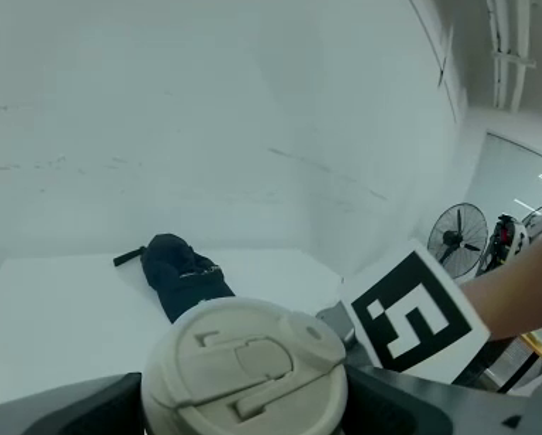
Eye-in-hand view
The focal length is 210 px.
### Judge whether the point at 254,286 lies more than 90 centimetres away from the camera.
No.

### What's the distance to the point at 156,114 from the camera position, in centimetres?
That's 41.6 centimetres.

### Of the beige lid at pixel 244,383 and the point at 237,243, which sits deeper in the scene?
Probably the point at 237,243.

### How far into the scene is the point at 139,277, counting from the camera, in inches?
About 14.2 inches.

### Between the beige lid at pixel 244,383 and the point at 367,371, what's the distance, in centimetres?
They're about 5.8 centimetres apart.

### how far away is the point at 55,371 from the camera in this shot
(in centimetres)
Estimated at 13.5 centimetres.

